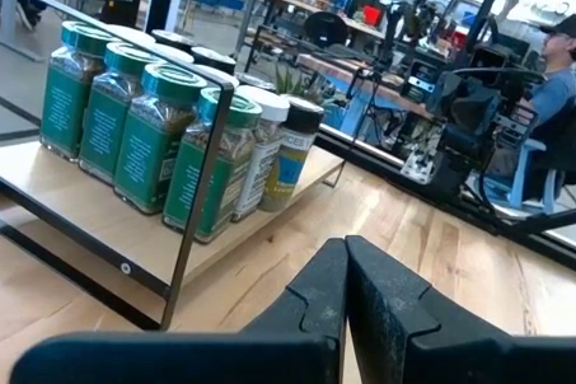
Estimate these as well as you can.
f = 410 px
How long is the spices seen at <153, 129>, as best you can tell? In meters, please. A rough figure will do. 0.11 meters
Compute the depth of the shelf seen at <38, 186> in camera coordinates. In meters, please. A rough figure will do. 0.30 meters
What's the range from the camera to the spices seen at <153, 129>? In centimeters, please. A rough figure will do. 29 centimeters
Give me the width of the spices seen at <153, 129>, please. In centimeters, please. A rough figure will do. 4 centimeters
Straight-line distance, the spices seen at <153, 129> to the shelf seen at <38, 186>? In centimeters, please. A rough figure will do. 10 centimeters
